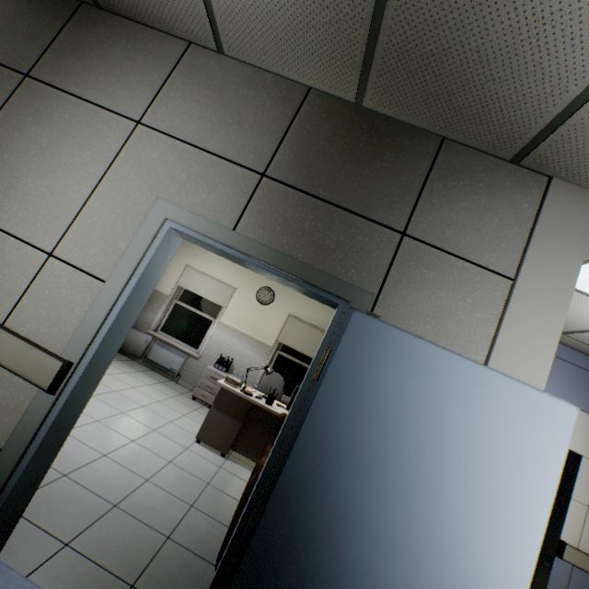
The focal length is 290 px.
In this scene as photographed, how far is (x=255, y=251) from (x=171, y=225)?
0.54 meters

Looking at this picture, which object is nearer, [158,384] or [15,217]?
[15,217]

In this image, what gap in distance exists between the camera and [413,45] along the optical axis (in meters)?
1.43

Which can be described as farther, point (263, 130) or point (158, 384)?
point (158, 384)

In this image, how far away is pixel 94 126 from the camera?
193 centimetres

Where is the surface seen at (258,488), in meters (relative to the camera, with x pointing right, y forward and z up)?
(-0.18, 1.46, -0.96)

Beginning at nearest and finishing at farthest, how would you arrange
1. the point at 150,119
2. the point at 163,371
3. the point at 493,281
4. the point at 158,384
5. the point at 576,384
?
the point at 493,281, the point at 150,119, the point at 576,384, the point at 158,384, the point at 163,371

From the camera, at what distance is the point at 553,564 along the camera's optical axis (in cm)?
330

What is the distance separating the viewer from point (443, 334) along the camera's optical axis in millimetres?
1595

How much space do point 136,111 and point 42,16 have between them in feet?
3.76

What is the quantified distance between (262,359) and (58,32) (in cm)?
558

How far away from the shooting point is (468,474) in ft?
4.27

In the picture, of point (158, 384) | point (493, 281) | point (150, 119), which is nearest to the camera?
point (493, 281)

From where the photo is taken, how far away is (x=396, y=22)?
1377 millimetres

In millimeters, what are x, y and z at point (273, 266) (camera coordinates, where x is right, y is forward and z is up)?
(-117, 1666, 159)

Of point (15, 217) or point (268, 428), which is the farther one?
point (268, 428)

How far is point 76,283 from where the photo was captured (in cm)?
171

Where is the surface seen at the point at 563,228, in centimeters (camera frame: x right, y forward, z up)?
(152, 167, 37)

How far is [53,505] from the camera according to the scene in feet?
6.92

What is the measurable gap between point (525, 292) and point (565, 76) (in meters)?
0.99

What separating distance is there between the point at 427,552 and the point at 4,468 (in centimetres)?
206

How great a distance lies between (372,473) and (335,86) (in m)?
2.17

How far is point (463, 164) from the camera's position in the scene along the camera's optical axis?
5.90 ft
